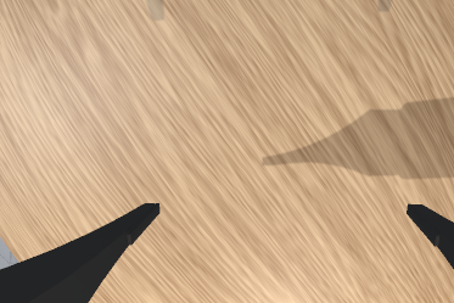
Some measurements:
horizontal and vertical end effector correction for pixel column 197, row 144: 4.9 centimetres left, 1.5 centimetres up
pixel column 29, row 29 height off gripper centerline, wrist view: 9.0 centimetres up
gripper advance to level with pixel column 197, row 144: 6.2 centimetres
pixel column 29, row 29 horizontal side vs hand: Left
